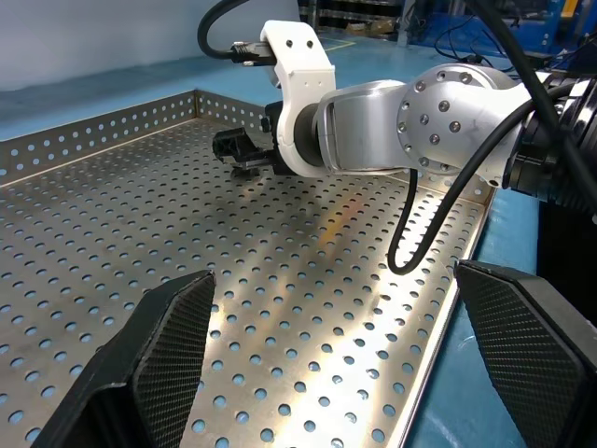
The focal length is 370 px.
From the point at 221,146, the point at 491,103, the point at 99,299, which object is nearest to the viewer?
the point at 491,103

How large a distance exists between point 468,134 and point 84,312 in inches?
9.84

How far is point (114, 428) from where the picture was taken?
0.060 m

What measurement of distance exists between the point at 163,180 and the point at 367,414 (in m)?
0.285

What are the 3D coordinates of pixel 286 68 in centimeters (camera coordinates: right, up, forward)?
(-0.8, 11.2, 26.0)

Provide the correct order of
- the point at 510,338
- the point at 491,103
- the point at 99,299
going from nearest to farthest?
the point at 510,338 < the point at 491,103 < the point at 99,299

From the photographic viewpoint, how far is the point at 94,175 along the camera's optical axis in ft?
1.207

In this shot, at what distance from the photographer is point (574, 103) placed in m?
0.159

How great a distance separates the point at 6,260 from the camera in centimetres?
26.0

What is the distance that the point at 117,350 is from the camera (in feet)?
0.213

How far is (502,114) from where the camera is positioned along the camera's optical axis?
17.5 centimetres

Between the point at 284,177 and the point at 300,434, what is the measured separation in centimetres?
26.2

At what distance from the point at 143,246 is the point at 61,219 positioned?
0.265ft

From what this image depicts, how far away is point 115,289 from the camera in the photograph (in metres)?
0.249

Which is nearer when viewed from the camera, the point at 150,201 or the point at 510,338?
the point at 510,338

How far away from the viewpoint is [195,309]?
89 millimetres

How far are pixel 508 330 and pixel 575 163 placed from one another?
0.115m

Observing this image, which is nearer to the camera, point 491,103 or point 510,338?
point 510,338

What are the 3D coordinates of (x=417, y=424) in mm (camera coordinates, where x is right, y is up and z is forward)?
(62, -103, 190)

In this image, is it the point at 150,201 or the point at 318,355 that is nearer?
the point at 318,355

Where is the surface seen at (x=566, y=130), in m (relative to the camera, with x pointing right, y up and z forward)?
(0.116, 0.042, 0.157)

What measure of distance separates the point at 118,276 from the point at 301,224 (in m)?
0.152

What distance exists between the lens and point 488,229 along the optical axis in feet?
1.117
